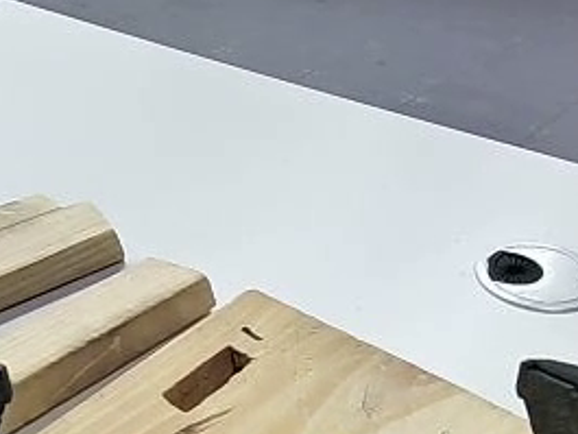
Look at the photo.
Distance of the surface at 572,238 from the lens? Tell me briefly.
Seen from the camera, the surface at 572,238 lies at a depth of 356 millimeters.
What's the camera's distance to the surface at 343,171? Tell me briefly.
The camera sees the surface at 343,171 at a depth of 425 millimeters.
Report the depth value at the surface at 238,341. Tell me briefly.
In this image, the depth of the surface at 238,341 is roughly 241 millimeters.
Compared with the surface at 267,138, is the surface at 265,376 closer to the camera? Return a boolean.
True
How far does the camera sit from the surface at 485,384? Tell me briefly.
From where the picture was taken, the surface at 485,384 is about 259 millimeters away.
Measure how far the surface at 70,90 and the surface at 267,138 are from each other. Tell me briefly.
The distance separating the surface at 70,90 and the surface at 267,138 is roughly 189 millimeters.
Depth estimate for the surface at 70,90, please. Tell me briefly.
The estimated depth of the surface at 70,90 from the camera is 555 millimeters.
